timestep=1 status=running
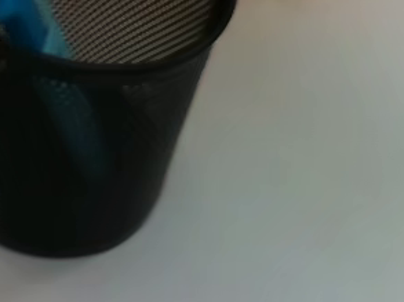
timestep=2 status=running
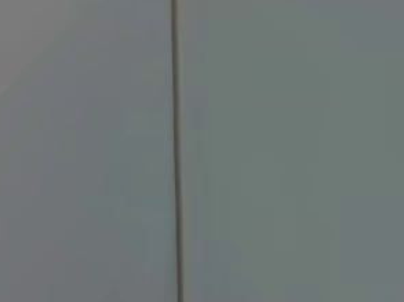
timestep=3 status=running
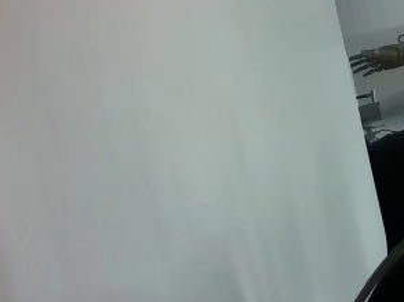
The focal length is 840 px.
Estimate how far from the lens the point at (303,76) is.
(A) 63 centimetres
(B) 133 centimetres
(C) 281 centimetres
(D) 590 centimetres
A
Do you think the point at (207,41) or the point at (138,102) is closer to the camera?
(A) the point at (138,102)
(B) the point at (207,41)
A
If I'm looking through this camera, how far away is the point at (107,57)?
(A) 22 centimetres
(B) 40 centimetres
B
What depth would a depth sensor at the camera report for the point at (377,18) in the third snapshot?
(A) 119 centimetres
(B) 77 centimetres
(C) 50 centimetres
B
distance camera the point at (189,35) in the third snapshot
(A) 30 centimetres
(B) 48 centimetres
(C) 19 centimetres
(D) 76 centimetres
B
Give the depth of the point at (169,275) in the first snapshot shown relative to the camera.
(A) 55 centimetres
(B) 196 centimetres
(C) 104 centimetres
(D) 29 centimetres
D
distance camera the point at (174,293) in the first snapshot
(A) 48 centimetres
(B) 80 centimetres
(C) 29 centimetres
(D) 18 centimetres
C
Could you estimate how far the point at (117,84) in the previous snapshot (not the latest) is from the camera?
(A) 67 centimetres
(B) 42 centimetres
B
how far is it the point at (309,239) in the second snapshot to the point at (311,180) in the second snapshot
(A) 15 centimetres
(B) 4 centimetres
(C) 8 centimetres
B
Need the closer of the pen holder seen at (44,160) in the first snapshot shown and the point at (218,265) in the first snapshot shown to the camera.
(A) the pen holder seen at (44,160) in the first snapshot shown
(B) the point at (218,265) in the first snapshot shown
A
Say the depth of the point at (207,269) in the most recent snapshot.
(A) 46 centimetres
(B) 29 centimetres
A
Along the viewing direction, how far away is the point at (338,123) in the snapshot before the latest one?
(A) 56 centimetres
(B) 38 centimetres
A
